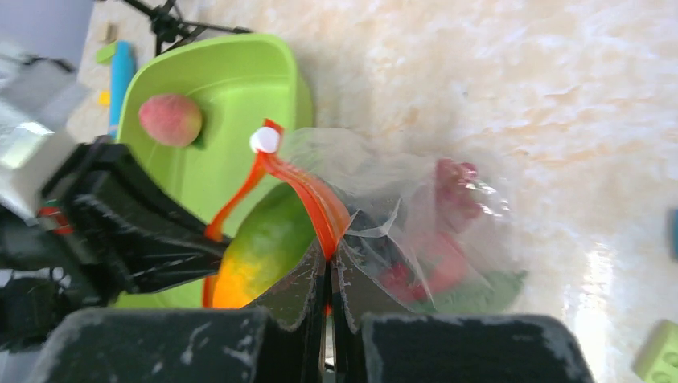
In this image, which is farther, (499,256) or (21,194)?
(499,256)

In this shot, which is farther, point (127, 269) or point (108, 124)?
point (108, 124)

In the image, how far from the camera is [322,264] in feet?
0.366

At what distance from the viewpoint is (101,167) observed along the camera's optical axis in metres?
0.206

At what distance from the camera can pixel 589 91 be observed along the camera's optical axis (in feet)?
0.994

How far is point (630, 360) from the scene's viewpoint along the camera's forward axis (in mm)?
267

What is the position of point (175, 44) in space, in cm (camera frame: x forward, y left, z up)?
(52.1, 24.6, 22.2)

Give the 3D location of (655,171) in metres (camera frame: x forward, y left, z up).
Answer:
(0.276, -0.255, 0.016)

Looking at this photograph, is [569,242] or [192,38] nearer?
[569,242]

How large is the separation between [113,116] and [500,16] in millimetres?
563

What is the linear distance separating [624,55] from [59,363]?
0.400m

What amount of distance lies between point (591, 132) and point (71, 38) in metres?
0.897

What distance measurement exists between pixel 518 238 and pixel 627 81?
0.526ft

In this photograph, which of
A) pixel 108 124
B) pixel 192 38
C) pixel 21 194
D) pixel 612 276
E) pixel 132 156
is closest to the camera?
pixel 21 194

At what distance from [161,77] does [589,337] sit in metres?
0.552

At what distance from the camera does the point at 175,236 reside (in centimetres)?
23.0

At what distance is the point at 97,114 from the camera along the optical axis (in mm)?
623

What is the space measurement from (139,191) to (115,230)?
28 mm

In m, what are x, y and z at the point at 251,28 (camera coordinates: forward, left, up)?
(0.487, 0.123, 0.229)

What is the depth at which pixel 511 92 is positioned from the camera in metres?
0.331

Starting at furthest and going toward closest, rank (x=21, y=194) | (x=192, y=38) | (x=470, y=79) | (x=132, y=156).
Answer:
(x=192, y=38) → (x=470, y=79) → (x=132, y=156) → (x=21, y=194)

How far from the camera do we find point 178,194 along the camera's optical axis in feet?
1.650

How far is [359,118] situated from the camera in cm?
39.6
